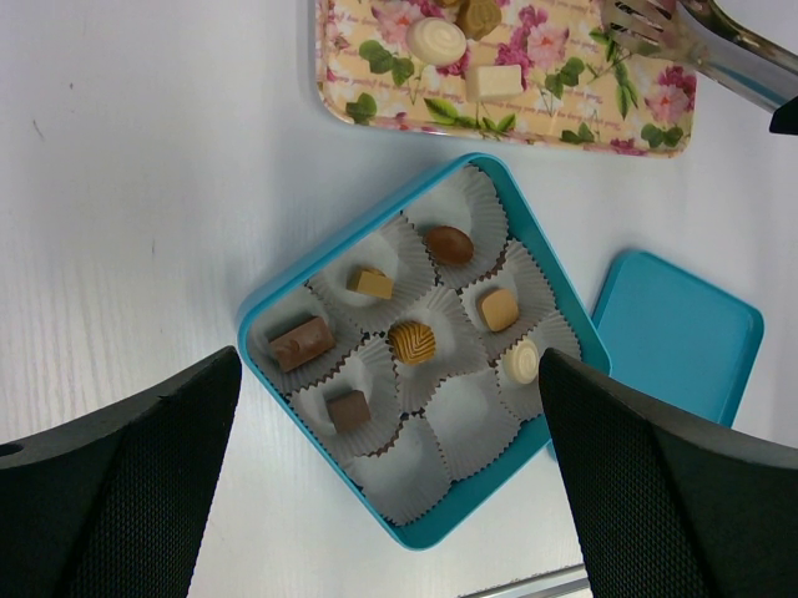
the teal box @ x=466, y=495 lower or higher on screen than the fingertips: Lower.
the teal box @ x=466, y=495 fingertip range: 208 mm.
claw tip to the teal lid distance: 371 mm.
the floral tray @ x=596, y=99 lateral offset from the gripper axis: Right 152 mm.
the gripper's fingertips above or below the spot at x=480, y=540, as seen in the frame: Above.
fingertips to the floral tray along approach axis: 264 mm.
